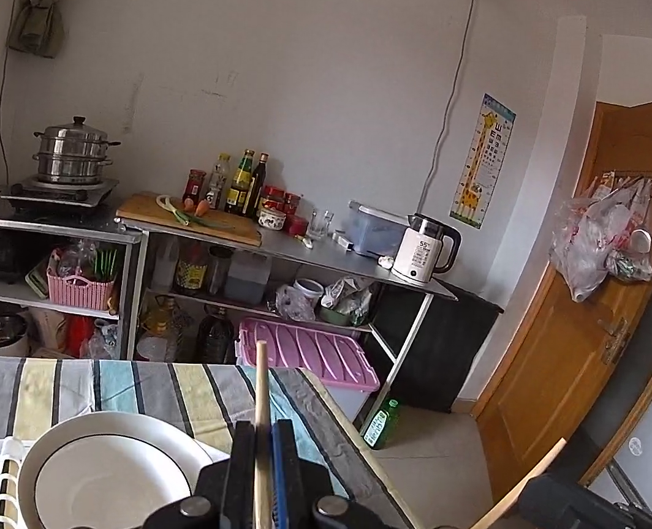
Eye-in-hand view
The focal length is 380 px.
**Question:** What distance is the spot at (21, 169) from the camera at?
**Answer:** The depth is 111.4 centimeters.

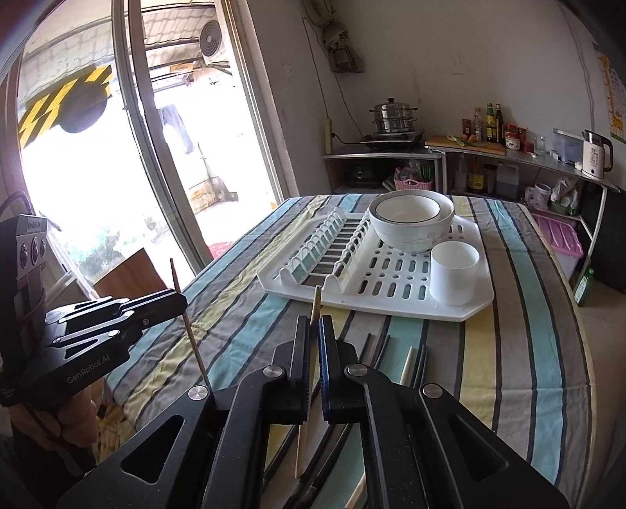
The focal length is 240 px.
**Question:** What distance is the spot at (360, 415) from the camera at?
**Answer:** The depth is 6.5 centimeters.

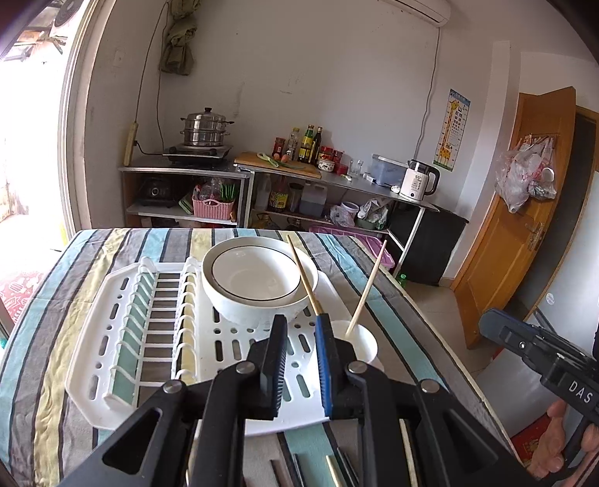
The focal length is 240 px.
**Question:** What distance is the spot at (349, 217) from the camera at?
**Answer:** The depth is 153.9 centimeters.

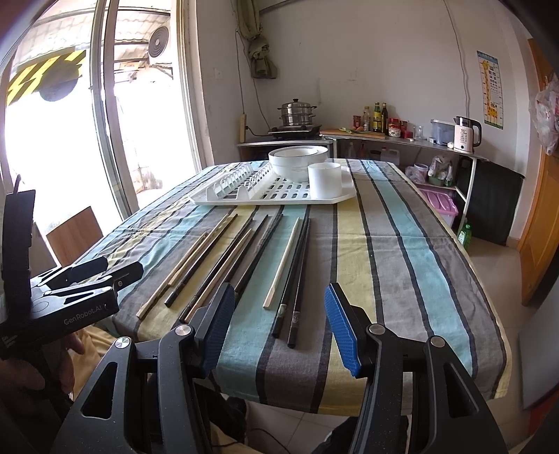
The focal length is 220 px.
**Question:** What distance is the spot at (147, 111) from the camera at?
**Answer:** The depth is 230.8 centimeters.

